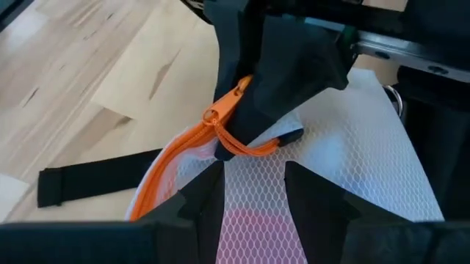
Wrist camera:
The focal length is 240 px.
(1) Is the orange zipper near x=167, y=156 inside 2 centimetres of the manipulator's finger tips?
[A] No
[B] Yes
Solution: A
